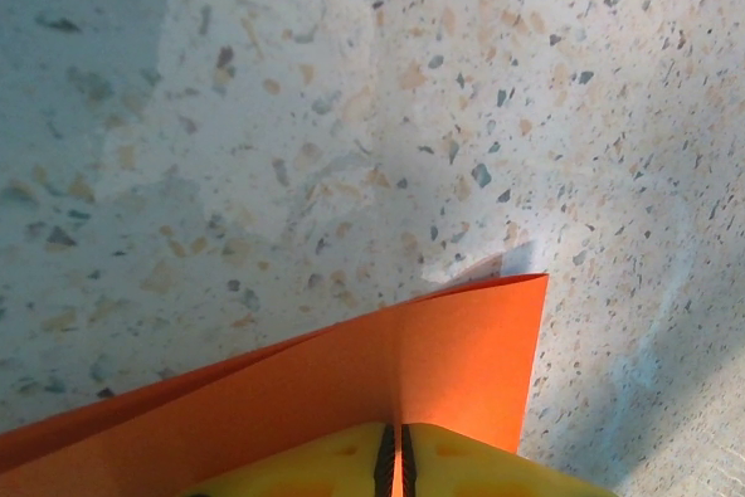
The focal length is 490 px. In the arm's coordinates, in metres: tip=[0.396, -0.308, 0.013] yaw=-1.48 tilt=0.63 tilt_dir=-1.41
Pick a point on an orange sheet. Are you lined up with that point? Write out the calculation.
Orange sheet: at (77, 480)
Going straight down, the gripper lands at: (395, 444)
Offset right in the picture ~ -0.047 m
Offset up in the picture ~ 0.022 m, after correcting for the viewing angle (in raw pixels, the point is below the landing spot)
Picture right, in the arm's axes = (cos(yaw), sin(yaw)) = (cos(-1.48), sin(-1.48)) = (0.091, -0.996)
Picture up, in the arm's axes = (-sin(yaw), cos(yaw)) = (0.996, 0.091)
Move = offset right * picture right + offset up * picture up = -0.047 * (0.091, -0.996) + 0.022 * (0.996, 0.091) = (0.018, 0.049) m
Target = tip + move = (0.396, -0.308) + (0.018, 0.049) = (0.414, -0.259) m
Length of the move = sqrt(0.018**2 + 0.049**2) = 0.052 m
Lined up (within 0.02 m)? 0.052 >= 0.02, so no
